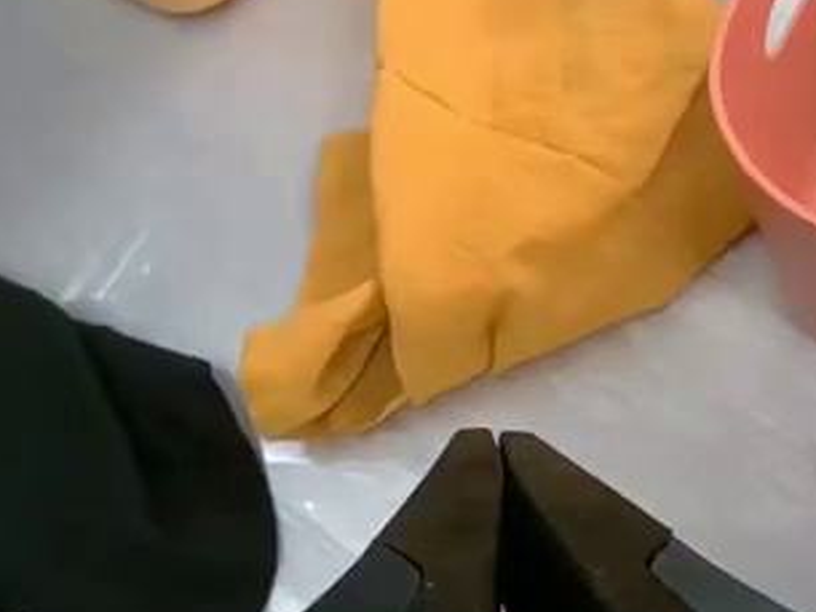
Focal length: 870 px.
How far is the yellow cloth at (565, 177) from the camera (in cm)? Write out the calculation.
Physical size ≈ 14.1 cm
Opposite edges: (373, 120), (740, 230)
Size in pixels = sqrt((740 - 373)^2 + (230 - 120)^2) = 383 px
Distance from the camera = focal length * physical size / size in pixels = 870 * 14.1 / 383 = 32.0 cm
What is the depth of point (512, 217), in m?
0.298
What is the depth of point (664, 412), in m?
0.308
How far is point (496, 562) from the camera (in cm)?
7.3
